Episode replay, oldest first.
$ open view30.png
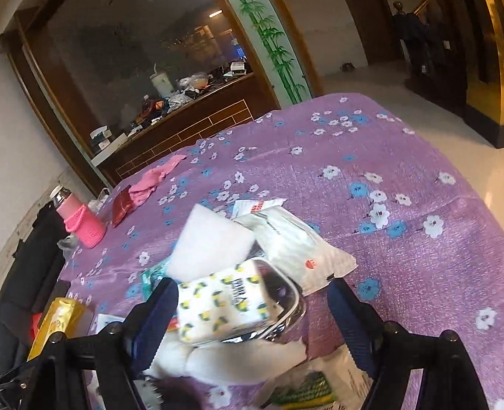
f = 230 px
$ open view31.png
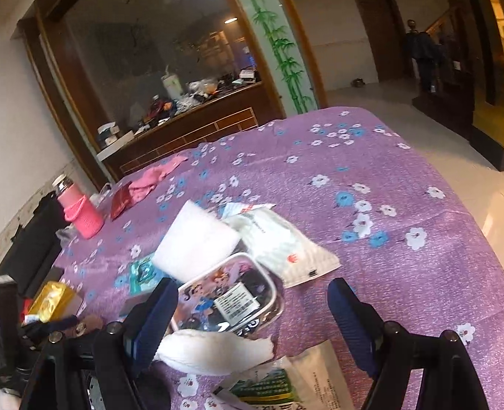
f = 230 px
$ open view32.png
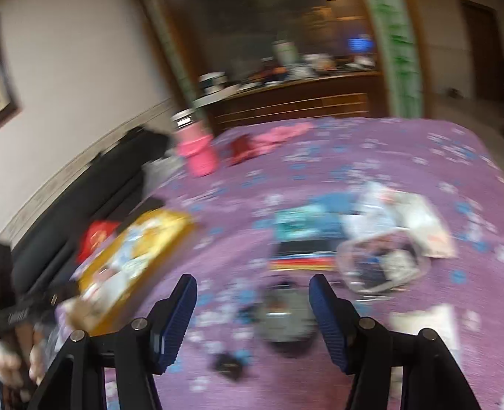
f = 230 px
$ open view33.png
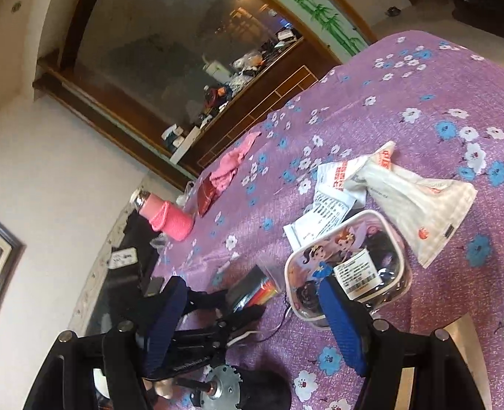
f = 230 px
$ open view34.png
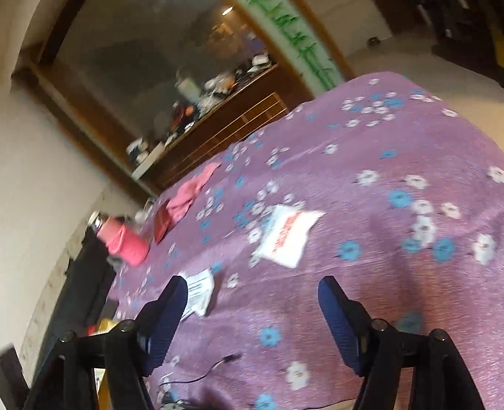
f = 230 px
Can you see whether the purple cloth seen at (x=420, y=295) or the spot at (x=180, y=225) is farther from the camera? the spot at (x=180, y=225)
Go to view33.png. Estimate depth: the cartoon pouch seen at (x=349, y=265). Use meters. 0.150 metres
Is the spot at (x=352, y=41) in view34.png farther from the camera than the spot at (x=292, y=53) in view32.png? yep
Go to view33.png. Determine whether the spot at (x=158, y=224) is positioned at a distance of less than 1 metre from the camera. yep
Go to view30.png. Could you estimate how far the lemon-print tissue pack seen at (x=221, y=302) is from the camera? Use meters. 0.157 metres
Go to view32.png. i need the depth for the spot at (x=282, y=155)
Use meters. 0.559 metres
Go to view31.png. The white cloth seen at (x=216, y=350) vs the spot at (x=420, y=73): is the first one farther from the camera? nope
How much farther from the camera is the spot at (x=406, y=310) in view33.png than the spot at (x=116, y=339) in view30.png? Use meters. 0.056 metres
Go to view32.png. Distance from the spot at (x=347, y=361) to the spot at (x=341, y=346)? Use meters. 0.007 metres
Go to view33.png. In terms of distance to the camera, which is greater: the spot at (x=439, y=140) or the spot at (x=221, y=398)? the spot at (x=439, y=140)
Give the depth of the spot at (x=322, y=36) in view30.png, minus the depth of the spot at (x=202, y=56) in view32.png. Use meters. 1.668 metres
